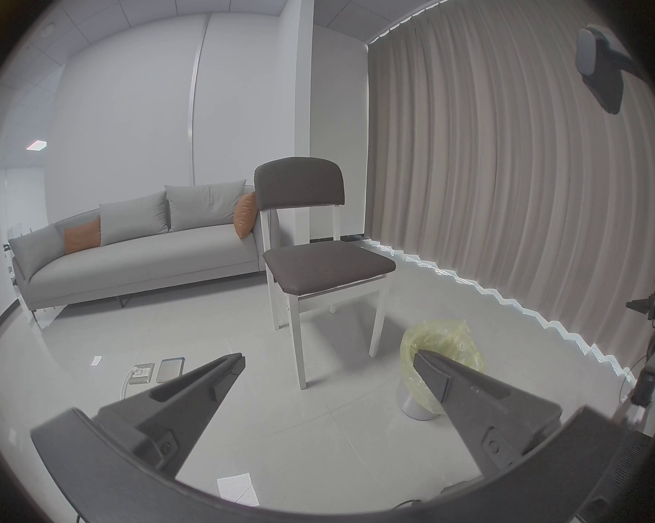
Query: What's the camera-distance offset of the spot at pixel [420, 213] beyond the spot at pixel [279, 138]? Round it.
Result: 43cm
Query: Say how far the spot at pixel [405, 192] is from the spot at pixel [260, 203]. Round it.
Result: 167cm
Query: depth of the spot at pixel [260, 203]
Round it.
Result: 68cm
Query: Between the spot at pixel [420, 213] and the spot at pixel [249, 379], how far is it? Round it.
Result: 193cm
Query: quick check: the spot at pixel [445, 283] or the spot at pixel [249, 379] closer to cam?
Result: the spot at pixel [249, 379]
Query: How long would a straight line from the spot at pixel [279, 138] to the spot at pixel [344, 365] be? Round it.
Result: 163cm
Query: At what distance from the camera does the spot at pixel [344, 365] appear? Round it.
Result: 71cm
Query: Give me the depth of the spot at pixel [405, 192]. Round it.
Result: 184cm
